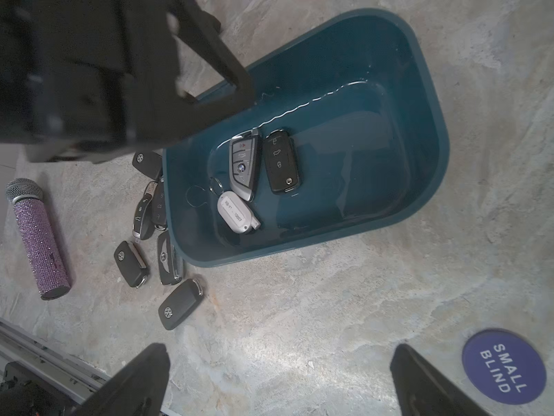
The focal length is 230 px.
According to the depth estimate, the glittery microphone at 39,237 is 42 centimeters from the camera.
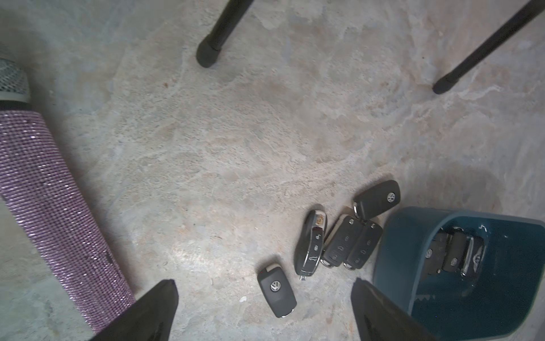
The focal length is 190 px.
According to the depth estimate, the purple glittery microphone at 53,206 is 15 centimeters from the camera.
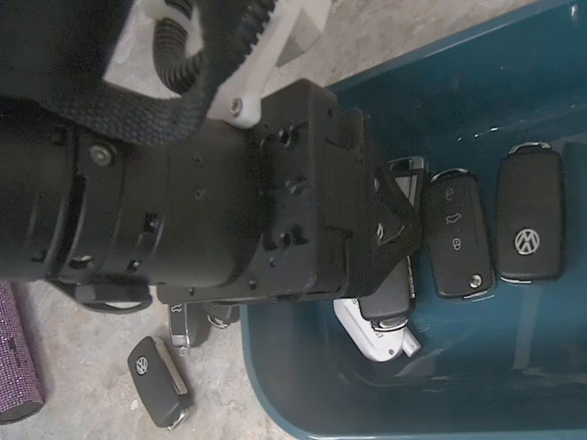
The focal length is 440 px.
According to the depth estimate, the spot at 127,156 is 14 centimeters from the camera.
